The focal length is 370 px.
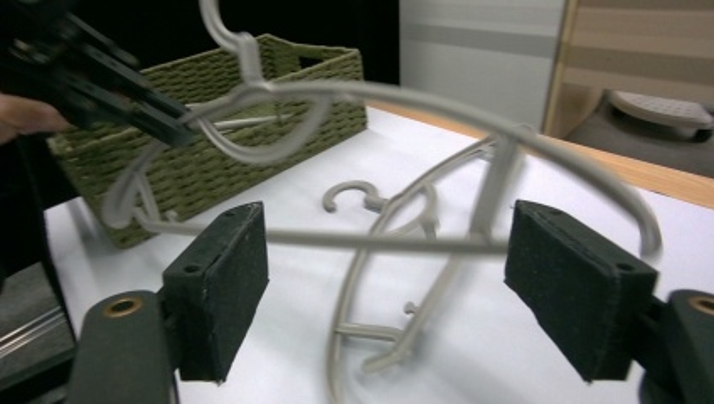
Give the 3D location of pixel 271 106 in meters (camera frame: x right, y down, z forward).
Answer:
(-0.106, -0.123, 0.465)

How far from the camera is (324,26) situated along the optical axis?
135.7 centimetres

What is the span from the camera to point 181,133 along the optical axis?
27.6cm

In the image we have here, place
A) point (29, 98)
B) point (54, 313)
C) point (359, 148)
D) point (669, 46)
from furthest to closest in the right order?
point (54, 313)
point (669, 46)
point (359, 148)
point (29, 98)

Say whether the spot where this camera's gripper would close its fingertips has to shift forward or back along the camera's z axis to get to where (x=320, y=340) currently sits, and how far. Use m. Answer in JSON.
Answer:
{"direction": "forward", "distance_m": 0.171}

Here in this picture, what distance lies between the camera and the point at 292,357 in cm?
27.5

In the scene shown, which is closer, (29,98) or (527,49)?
(29,98)

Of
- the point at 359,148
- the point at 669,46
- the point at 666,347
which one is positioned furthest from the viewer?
the point at 669,46

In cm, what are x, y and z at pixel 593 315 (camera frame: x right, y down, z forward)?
(4.6, 2.2, 7.1)

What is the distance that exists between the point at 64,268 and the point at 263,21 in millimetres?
1049

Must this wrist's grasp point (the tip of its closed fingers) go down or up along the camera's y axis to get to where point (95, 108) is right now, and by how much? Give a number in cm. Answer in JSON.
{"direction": "up", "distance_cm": 7.2}

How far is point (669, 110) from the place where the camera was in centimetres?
147.9

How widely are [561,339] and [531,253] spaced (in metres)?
0.020

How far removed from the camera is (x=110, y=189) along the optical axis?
1.218ft

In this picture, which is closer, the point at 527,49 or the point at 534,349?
the point at 534,349

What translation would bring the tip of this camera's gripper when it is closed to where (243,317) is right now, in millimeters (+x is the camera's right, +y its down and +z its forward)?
(-36, 19, -24)

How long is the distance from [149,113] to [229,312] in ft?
0.786

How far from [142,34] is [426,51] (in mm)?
1128

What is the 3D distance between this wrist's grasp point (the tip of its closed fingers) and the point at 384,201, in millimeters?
289

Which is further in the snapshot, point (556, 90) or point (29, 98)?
point (556, 90)

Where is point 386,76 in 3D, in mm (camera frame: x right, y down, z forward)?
(133, -546, 1570)

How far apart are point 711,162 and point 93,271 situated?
1865 millimetres

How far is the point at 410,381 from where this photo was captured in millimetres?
250

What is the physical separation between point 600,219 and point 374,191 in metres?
0.230

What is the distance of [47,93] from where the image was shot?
0.759 ft

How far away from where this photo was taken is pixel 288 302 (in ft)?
1.045

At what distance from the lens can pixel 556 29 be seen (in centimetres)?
125.7
